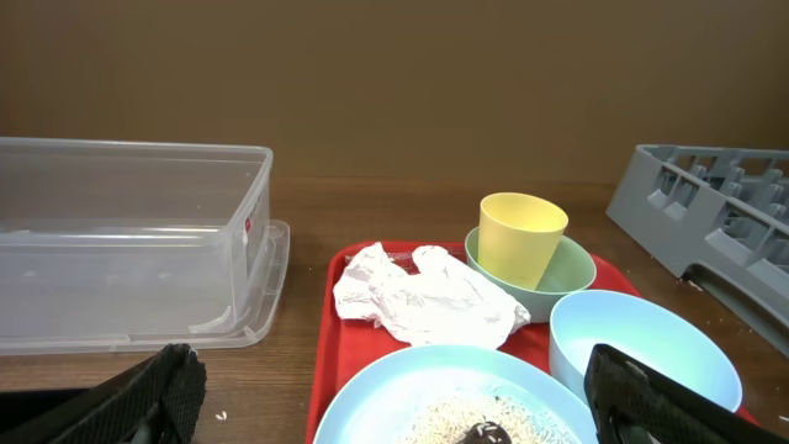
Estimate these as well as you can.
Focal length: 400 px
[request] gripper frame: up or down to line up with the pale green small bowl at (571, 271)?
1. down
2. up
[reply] 1
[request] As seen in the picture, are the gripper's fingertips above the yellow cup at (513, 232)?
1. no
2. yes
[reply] 1
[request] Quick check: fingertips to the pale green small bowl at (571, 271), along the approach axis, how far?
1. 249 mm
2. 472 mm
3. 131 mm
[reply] 1
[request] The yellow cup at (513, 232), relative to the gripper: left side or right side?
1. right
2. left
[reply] 1
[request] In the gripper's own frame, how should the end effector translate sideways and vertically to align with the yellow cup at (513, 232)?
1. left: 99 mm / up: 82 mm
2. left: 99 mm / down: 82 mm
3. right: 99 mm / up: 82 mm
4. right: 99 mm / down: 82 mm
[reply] 4
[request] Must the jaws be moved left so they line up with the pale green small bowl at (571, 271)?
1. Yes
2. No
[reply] 2
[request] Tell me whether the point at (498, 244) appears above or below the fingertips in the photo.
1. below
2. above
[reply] 2
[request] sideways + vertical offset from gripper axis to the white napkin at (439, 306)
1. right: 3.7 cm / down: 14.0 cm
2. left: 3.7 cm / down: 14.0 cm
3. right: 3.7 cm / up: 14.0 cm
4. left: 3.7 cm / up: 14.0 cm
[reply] 1
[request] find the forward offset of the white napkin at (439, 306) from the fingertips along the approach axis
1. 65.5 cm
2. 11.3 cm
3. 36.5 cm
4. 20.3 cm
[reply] 4
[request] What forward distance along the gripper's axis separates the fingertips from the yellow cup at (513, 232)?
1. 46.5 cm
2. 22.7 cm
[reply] 2
